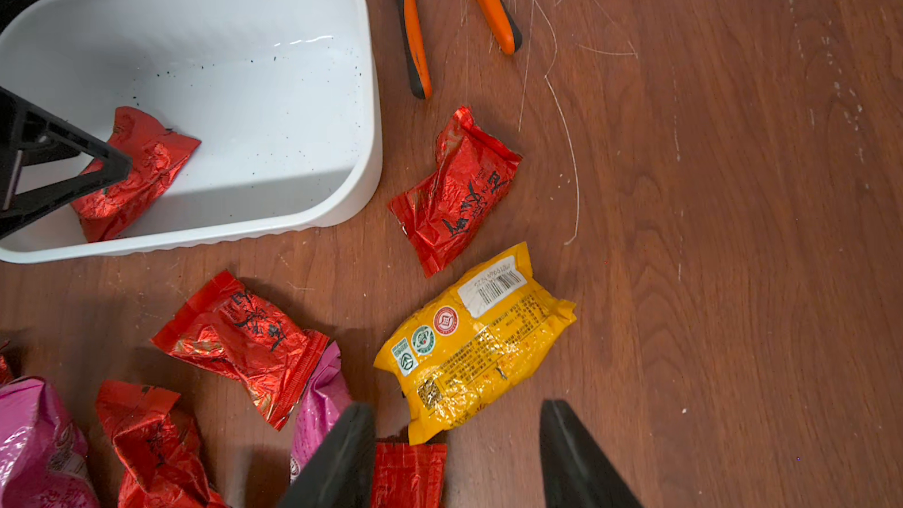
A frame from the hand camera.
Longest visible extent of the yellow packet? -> Roughly 10.0 cm.
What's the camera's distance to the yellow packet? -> Roughly 22.2 cm.
